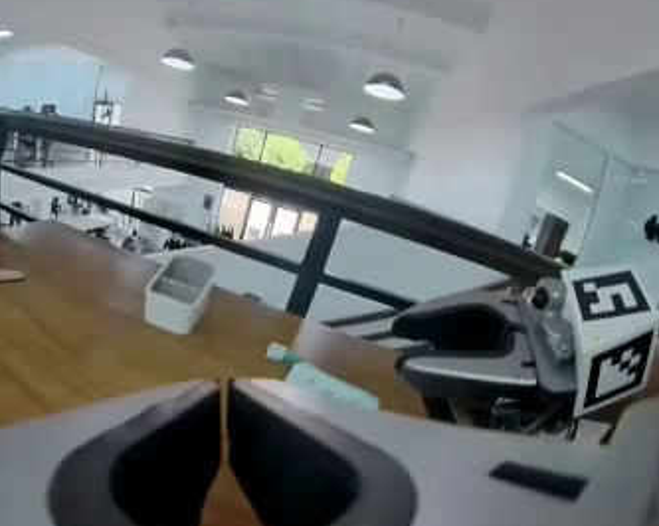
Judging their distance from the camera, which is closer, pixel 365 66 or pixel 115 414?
pixel 115 414

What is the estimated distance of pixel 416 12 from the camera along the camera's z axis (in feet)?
11.14

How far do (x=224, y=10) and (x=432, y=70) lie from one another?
3543mm

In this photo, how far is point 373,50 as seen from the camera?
434.9 cm

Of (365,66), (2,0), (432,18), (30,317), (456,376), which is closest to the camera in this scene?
(456,376)

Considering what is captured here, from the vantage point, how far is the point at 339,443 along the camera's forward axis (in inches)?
2.83

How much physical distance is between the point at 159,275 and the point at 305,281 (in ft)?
1.34

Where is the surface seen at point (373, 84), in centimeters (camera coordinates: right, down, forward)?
(66.2, -219.2, 349.2)

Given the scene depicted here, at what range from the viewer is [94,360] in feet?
1.00

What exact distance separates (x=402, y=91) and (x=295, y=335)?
3.88 m

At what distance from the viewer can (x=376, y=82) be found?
3.48 metres

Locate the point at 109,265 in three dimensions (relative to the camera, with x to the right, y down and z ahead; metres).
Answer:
(-0.466, 0.016, 0.523)

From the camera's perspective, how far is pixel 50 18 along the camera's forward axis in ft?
6.27

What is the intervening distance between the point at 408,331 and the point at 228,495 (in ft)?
0.77

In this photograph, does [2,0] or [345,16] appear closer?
[2,0]

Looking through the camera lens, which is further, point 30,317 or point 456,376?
point 30,317

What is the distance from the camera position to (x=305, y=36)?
13.667ft

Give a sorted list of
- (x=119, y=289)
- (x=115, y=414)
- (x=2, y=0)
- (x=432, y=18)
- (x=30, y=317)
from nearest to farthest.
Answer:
(x=115, y=414), (x=30, y=317), (x=119, y=289), (x=2, y=0), (x=432, y=18)

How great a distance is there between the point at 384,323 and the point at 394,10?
3974 millimetres

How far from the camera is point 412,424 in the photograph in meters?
0.08

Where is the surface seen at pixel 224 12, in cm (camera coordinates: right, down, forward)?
(-136.0, -401.0, 359.7)

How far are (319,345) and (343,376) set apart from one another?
0.288ft

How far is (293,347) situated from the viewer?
1.776 ft
